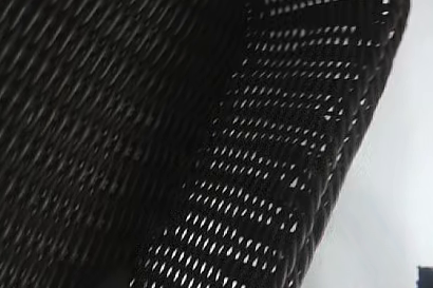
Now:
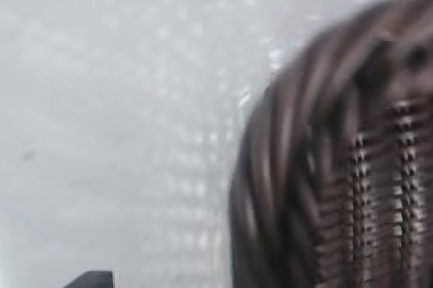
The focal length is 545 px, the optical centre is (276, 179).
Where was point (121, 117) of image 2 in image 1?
out of view
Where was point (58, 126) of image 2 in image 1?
out of view
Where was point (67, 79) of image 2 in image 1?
out of view
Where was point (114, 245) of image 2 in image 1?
out of view
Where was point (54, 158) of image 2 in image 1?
out of view
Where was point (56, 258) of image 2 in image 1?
out of view
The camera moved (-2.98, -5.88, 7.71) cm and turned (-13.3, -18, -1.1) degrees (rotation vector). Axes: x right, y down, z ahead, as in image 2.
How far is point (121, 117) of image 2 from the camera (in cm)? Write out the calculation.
Same point in image 1: out of view, so can't triangulate
Estimated depth ≈ 16.7 cm
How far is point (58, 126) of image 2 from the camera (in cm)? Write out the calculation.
Same point in image 1: out of view, so can't triangulate
Estimated depth ≈ 16.2 cm
